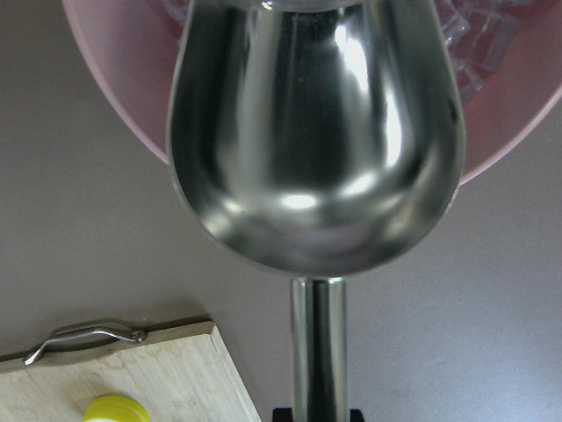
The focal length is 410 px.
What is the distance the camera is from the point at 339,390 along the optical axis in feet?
0.389

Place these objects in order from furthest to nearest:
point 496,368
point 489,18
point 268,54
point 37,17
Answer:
point 496,368 → point 37,17 → point 489,18 → point 268,54

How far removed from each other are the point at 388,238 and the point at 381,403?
0.309 metres

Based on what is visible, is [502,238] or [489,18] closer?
[489,18]

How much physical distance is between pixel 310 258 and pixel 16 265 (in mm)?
300

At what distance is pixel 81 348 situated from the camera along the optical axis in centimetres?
36.2

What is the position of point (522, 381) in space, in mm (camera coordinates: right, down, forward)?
(214, 152, 360)

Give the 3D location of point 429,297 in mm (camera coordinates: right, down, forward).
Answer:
(118, 70, 324)

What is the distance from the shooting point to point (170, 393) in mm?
360

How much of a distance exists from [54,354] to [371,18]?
1.253ft

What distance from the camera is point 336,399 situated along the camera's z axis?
0.117 m

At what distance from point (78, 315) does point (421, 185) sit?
32.3 centimetres

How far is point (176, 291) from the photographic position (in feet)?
1.085

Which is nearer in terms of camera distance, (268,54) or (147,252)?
(268,54)

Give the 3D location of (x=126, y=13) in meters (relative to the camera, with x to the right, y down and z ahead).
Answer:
(-0.068, -0.086, 0.177)

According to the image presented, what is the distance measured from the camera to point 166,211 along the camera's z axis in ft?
0.980

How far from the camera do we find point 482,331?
33.7 centimetres

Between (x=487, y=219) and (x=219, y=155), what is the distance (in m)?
0.235

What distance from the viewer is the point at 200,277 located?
0.324 meters

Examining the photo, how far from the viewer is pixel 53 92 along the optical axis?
26.3 centimetres

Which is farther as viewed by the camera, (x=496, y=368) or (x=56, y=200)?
(x=496, y=368)

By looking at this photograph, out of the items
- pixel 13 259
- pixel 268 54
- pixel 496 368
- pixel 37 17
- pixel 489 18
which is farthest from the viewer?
pixel 496 368

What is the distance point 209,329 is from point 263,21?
10.61 inches
